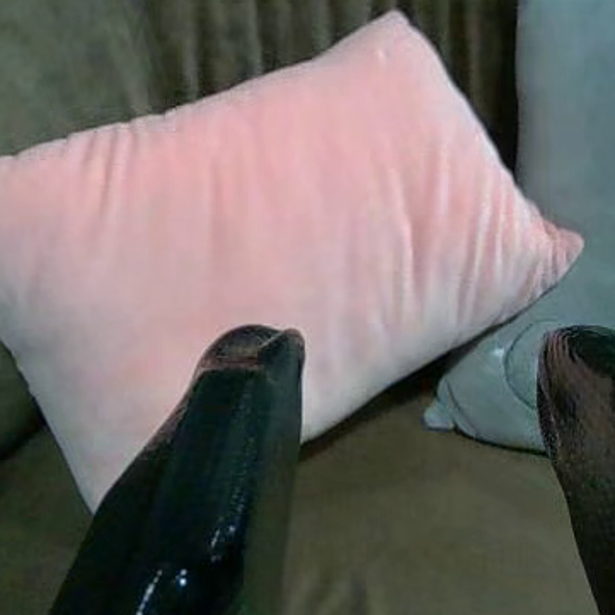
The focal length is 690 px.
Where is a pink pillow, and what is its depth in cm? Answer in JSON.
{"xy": [334, 198], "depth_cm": 45.5}
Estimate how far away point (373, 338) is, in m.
0.459
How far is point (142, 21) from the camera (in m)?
0.525
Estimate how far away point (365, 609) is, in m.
0.424
